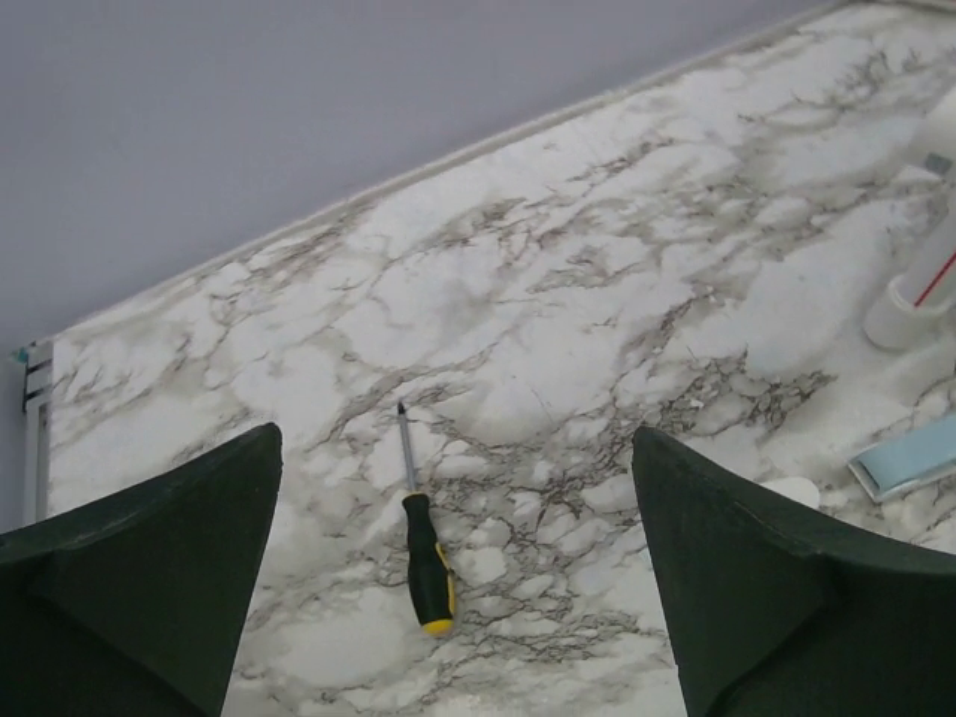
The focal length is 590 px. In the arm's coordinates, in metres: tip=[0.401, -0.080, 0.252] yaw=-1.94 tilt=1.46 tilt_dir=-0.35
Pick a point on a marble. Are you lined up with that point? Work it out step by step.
Marble: pixel (668, 260)
Going straight down, the gripper lands at: (536, 614)
Offset right in the picture ≈ 0.116 m
Offset up in the picture ≈ 0.250 m
Picture right, in the arm's axes = (cos(yaw), sin(yaw)) = (cos(-1.94), sin(-1.94)) = (-0.361, -0.933)
Picture up, in the arm's axes = (-sin(yaw), cos(yaw)) = (0.933, -0.361)
Move = offset right · picture right + offset up · picture up = 0.116 · (-0.361, -0.933) + 0.250 · (0.933, -0.361) = (0.191, -0.198) m
Goal = tip + move = (0.401, -0.080) + (0.191, -0.198) = (0.592, -0.278) m
Distance to move = √(0.191² + (-0.198)²) = 0.275 m
Lined up (within 0.02 m)? 0.275 ≥ 0.02, so no
